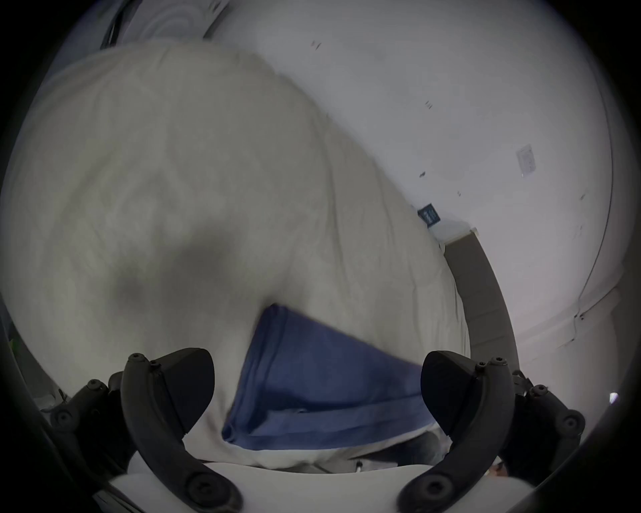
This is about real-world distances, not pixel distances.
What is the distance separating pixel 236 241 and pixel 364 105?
103.2 cm

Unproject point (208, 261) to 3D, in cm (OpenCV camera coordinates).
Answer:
(-9.9, 0.3, 14.8)

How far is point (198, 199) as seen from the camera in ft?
0.524

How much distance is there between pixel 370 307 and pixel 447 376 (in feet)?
0.795

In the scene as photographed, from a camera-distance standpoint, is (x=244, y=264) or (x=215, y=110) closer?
(x=244, y=264)

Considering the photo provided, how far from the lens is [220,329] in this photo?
5.30 inches

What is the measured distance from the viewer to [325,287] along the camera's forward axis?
0.239m

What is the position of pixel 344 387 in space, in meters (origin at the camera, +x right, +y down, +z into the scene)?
(0.028, 0.156, 0.194)

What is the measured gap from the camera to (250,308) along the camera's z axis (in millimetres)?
161

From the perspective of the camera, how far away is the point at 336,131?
1.855ft

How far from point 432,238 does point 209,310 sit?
123.6cm

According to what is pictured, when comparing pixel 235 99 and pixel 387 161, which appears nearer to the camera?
pixel 235 99

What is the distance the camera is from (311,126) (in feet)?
1.406

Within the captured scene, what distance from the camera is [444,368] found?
0.202 feet

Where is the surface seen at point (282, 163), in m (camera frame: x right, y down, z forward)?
(-0.061, -0.150, 0.276)

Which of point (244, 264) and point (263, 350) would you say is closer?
point (263, 350)

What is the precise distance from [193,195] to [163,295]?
0.102 metres

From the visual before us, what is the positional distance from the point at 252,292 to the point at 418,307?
44.7 centimetres

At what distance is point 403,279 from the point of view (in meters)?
0.441

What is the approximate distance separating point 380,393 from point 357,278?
0.622 feet

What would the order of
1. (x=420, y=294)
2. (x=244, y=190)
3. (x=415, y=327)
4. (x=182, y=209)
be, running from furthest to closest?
1. (x=420, y=294)
2. (x=415, y=327)
3. (x=244, y=190)
4. (x=182, y=209)

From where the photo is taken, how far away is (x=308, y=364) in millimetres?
176

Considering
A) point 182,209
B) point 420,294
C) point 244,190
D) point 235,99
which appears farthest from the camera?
point 420,294
